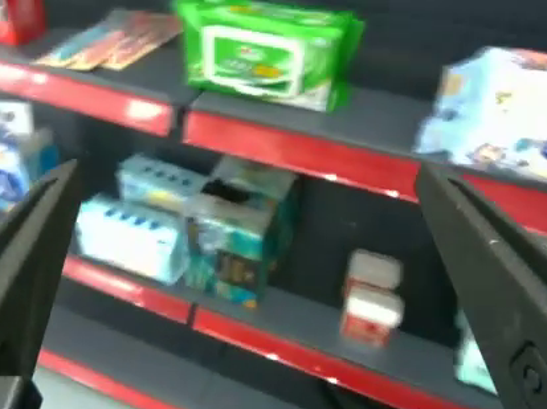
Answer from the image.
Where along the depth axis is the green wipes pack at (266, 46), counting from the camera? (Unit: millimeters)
469
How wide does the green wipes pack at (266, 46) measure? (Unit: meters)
0.106
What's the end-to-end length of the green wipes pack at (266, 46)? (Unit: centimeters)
18.9
